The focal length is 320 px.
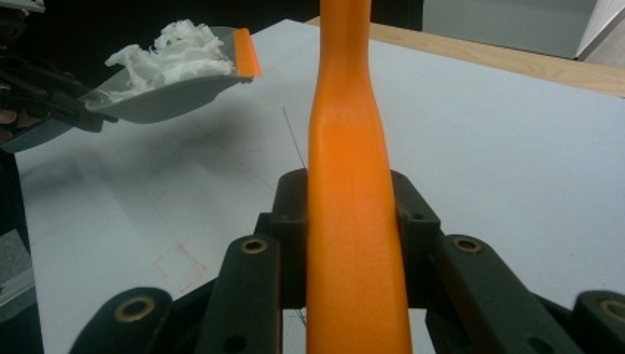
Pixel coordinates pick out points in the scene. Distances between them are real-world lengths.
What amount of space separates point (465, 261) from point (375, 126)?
47 millimetres

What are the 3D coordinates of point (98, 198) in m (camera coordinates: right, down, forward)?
(-0.221, 0.023, 0.329)

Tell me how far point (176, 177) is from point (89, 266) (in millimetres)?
109

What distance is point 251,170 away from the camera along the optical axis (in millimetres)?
322

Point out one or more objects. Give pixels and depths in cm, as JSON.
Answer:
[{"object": "dustpan", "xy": [170, 89], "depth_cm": 23.9}, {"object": "orange handle", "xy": [353, 183], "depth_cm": 8.6}]

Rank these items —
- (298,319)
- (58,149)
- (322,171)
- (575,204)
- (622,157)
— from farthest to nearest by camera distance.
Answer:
(58,149) → (622,157) → (575,204) → (298,319) → (322,171)

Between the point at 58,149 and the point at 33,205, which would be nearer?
the point at 33,205

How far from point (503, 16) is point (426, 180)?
5.000 ft

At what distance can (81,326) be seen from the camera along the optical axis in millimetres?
228

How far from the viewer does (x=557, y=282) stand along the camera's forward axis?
7.76 inches

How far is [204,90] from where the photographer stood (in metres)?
0.25

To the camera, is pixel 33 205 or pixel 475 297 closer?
pixel 475 297

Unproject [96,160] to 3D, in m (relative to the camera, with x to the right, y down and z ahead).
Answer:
(-0.256, -0.020, 0.379)

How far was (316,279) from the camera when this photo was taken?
7.4cm

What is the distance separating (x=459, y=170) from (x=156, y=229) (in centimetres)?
27.1

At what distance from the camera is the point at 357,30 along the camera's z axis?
100mm

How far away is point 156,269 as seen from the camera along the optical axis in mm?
254

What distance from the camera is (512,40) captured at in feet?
4.72
